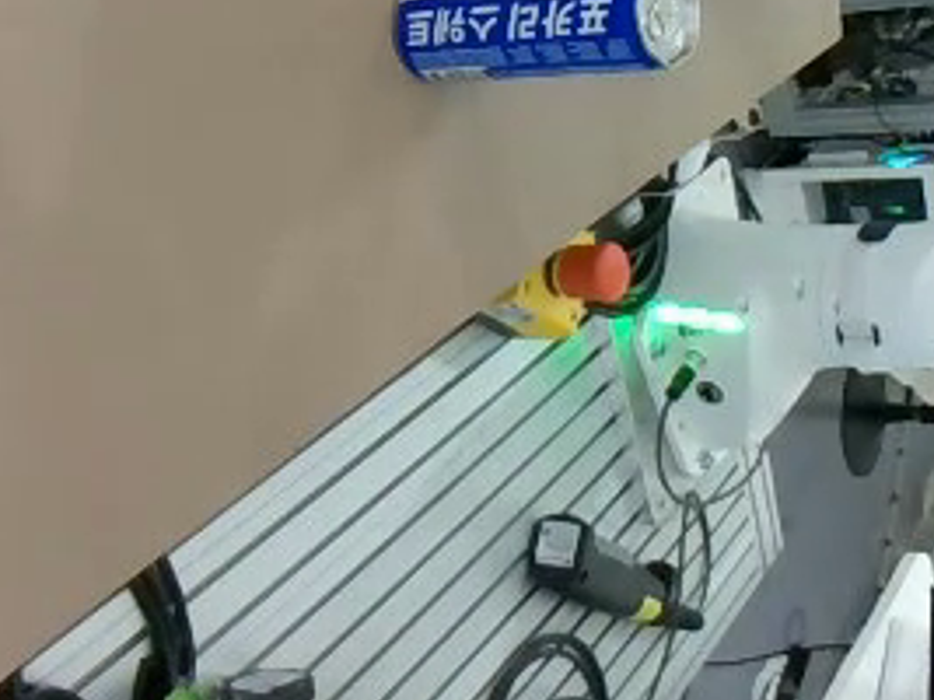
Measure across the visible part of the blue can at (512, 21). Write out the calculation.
Physical size ≈ 13.9 cm
Opposite edges: (395, 32), (698, 4)
Size in the image = sqrt((698 - 395)^2 + (32 - 4)^2) = 304 px
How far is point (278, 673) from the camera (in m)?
0.67
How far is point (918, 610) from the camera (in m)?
1.32
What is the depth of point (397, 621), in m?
0.78
